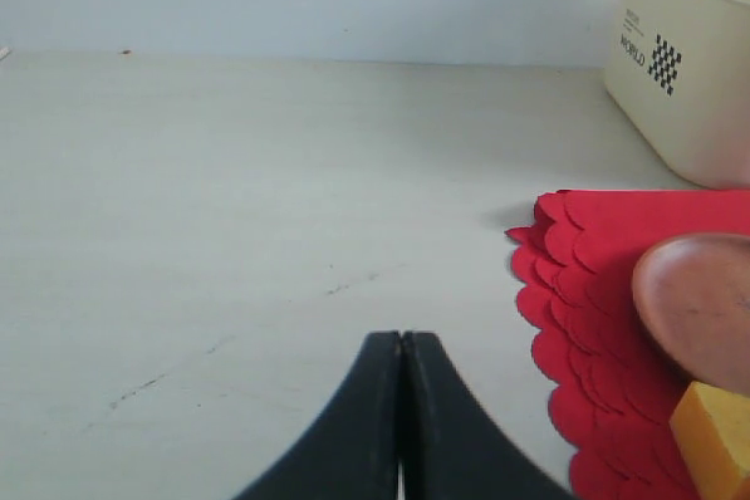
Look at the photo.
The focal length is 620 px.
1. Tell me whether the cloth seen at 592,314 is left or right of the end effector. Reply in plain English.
The cloth seen at 592,314 lies to the gripper's right.
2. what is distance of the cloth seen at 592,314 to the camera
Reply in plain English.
From the viewpoint of this photo, the cloth seen at 592,314 is 36.3 centimeters away.
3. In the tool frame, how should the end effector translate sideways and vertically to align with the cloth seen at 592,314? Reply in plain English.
The in-plane displacement from the gripper axis to the cloth seen at 592,314 amounts to 11.1 centimeters to the right and 11.2 centimeters down.
